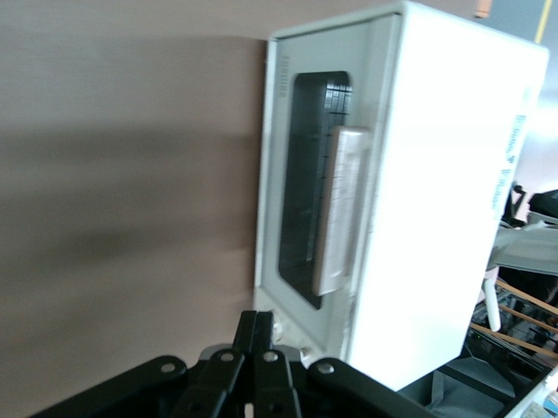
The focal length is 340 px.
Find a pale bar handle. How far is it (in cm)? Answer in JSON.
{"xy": [339, 209], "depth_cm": 25.5}
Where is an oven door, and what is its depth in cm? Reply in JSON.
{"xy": [277, 158], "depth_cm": 37.0}
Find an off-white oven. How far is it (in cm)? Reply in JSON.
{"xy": [445, 191], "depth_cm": 28.9}
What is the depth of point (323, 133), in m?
0.300
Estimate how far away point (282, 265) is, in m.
0.385
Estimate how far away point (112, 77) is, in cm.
31.0
